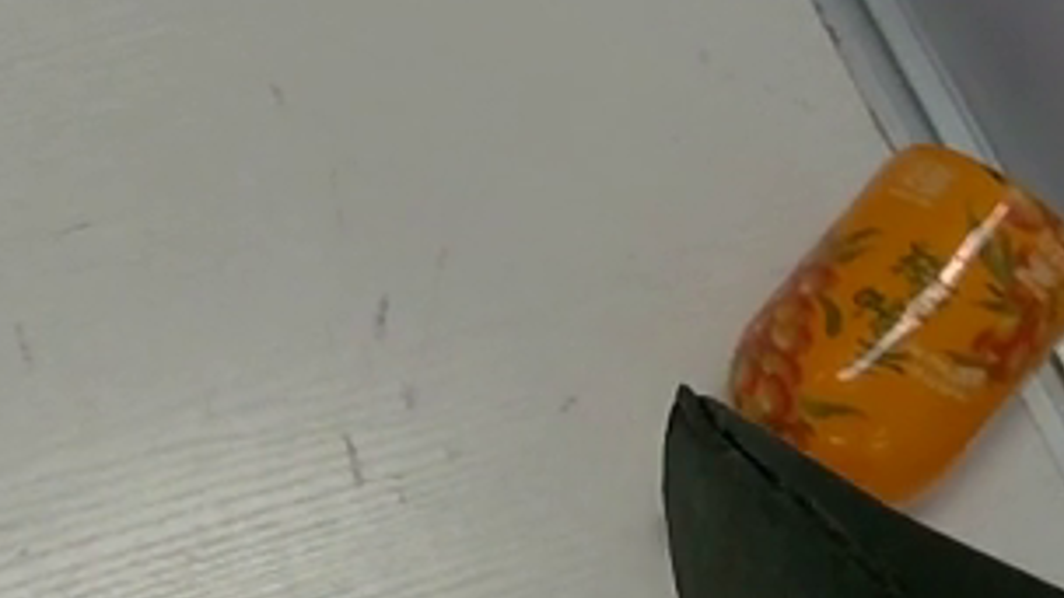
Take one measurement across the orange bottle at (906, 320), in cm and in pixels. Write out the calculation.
True span ~ 5.9 cm
Endpoints: (819, 246), (1003, 402)
Apparent span = sqrt((1003 - 819)**2 + (402 - 246)**2) = 241 px
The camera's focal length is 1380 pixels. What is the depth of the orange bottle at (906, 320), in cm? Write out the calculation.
Distance from the camera = focal length * true span / apparent span = 1380 * 5.9 / 241 = 33.8 cm
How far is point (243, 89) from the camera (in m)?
0.436
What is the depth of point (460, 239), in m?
0.417
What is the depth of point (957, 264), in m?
0.335
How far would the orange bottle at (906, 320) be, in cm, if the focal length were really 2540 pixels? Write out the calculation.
Distance from the camera = focal length * true span / apparent span = 2540 * 5.9 / 241 = 62.2 cm
